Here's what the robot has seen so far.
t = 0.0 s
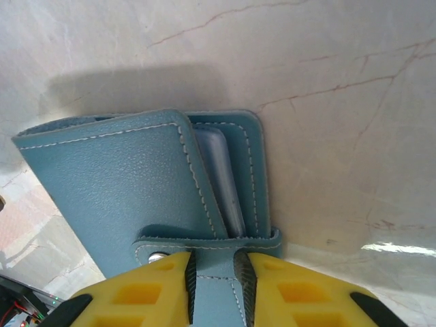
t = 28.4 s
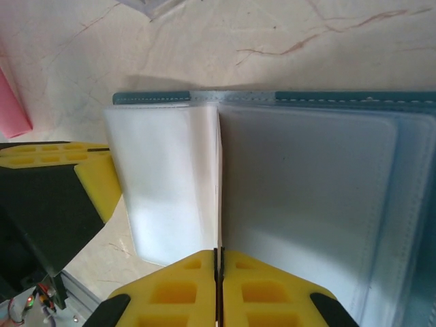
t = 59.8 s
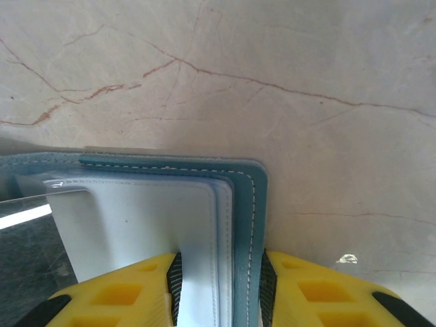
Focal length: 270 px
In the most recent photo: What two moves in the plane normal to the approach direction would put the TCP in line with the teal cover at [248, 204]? 0.9 cm to the right / 2.7 cm up
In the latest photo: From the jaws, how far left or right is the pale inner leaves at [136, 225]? 2.7 cm to the left
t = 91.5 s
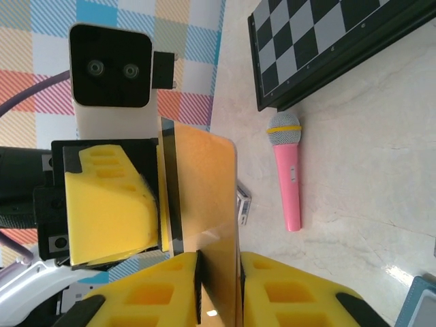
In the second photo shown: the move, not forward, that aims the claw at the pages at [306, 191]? 3.3 cm to the right / 1.9 cm up
